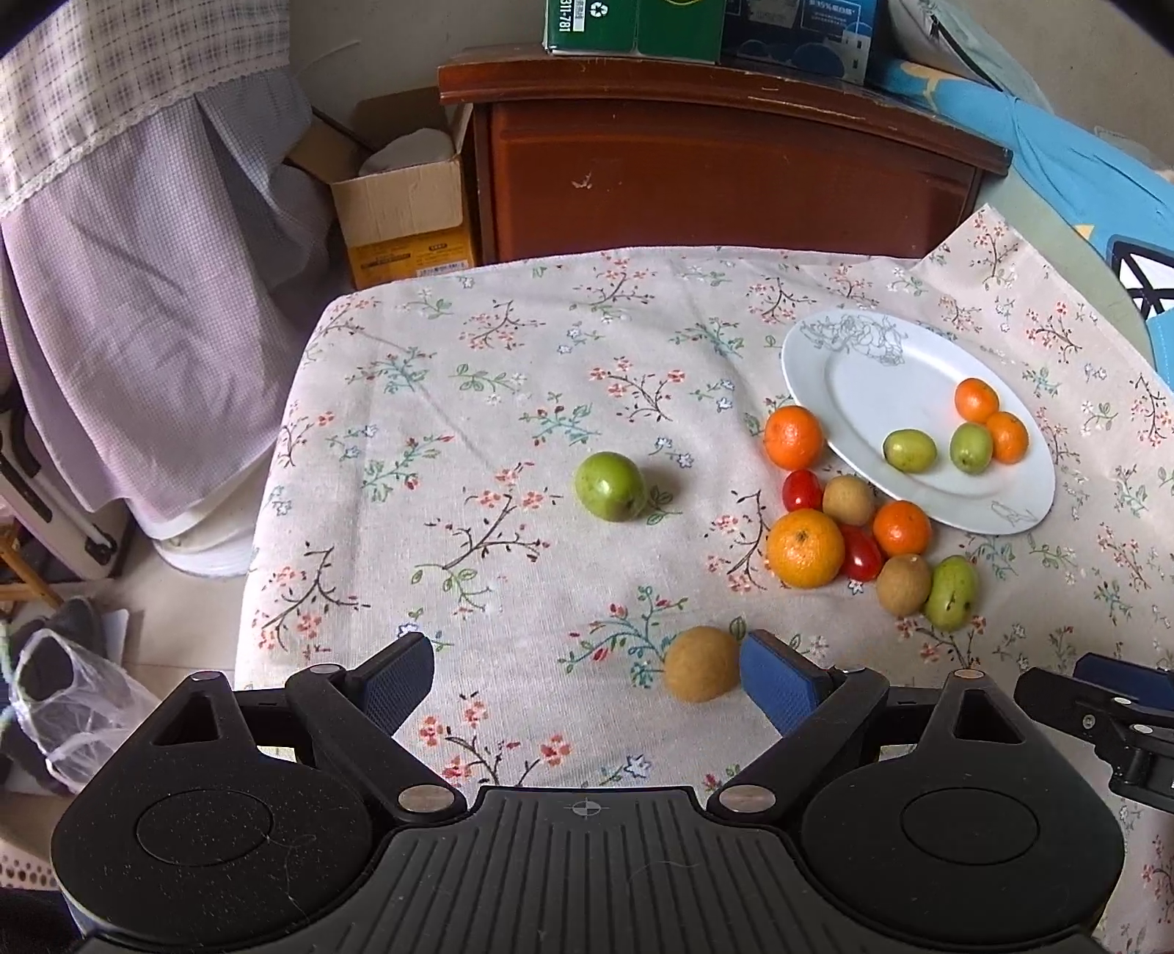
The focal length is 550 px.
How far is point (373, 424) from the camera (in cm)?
28.7
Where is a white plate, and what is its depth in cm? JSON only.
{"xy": [858, 382], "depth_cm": 32.2}
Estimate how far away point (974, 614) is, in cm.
21.9
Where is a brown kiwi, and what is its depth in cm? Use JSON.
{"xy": [702, 663], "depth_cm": 18.4}
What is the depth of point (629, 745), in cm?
18.6
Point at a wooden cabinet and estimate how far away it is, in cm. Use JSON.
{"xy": [726, 161], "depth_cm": 34.6}
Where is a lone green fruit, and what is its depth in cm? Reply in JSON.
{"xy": [608, 486], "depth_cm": 23.4}
